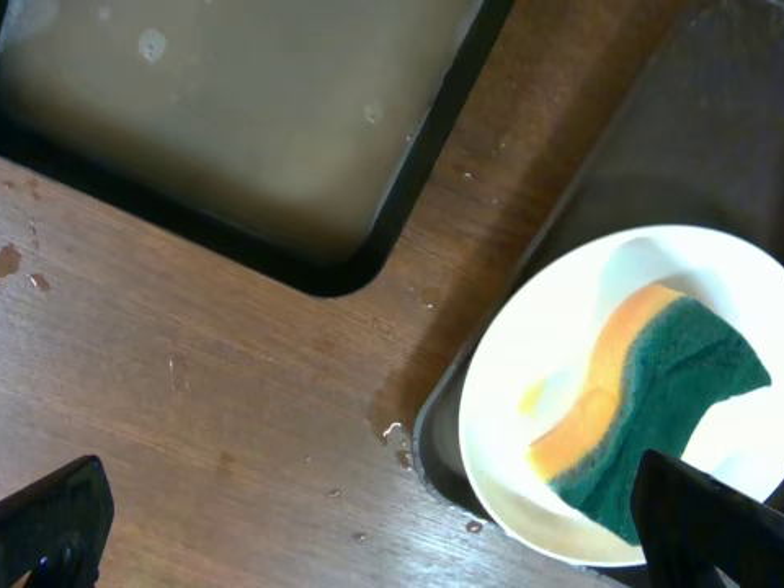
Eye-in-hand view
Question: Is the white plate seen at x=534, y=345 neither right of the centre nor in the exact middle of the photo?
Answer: no

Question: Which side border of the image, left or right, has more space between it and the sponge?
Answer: left

